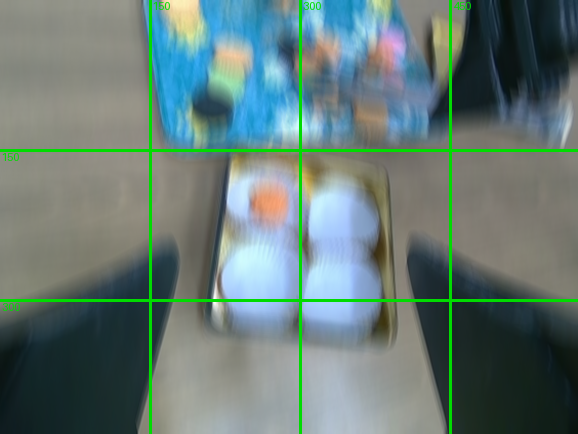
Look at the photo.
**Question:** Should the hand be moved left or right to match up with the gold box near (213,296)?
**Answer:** left

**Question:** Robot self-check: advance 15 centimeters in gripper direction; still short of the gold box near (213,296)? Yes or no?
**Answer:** no

